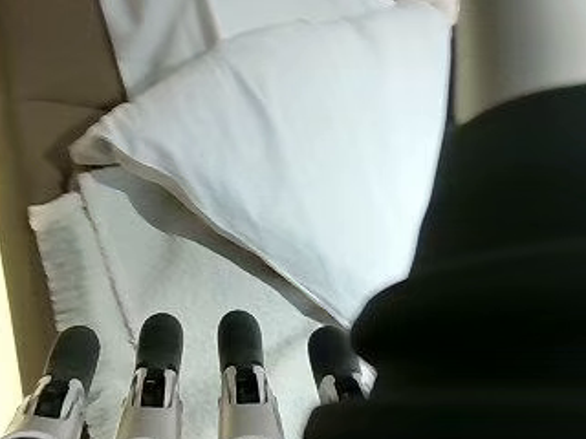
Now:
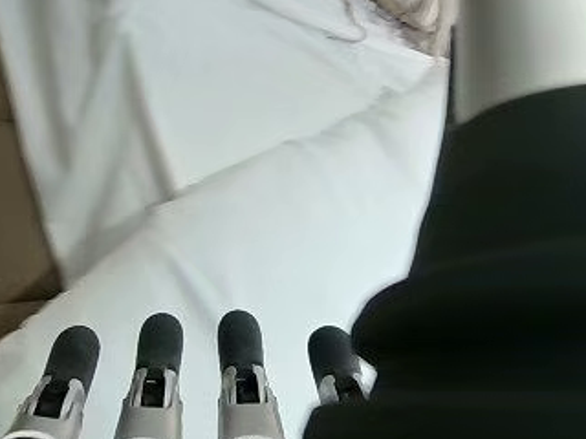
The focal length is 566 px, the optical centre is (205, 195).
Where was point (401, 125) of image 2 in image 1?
[376, 25]
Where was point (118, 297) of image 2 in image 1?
[197, 87]
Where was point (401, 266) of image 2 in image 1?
[367, 106]
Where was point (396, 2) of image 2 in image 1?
out of view
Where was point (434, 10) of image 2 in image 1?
out of view
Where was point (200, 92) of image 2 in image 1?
out of view
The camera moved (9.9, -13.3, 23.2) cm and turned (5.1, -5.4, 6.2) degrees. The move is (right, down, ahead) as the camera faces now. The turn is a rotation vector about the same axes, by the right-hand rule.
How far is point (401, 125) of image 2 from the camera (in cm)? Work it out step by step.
Match in image 1: (376, 25)
Lens distortion: small
With the camera's turn undone = (376, 25) rotated by (-5.1, 5.4, -6.2) degrees = (414, 54)
Disparity in y = 54 − 125 = -71 px
Pixels from centre = 54 − 195 = -141 px
Depth = (focal length × move down − pixels from centre × move ahead) ÷ disparity = (566 × (-13.3) − (-141) × 23.2) ÷ (-71) = (-7527.8 − (-3271.2)) ÷ (-71) = -4256.6 ÷ (-71) = 60.0 cm
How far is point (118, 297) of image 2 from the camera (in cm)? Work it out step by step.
Match in image 1: (197, 87)
Lens distortion: small
With the camera's turn undone = (197, 87) rotated by (-5.1, 5.4, -6.2) degrees = (241, 137)
Disparity in y = 137 − 297 = -160 px
Pixels from centre = 137 − 195 = -58 px
Depth = (focal length × move down − pixels from centre × move ahead) ÷ disparity = (566 × (-13.3) − (-58) × 23.2) ÷ (-160) = (-7527.8 − (-1345.6)) ÷ (-160) = -6182.2 ÷ (-160) = 38.6 cm
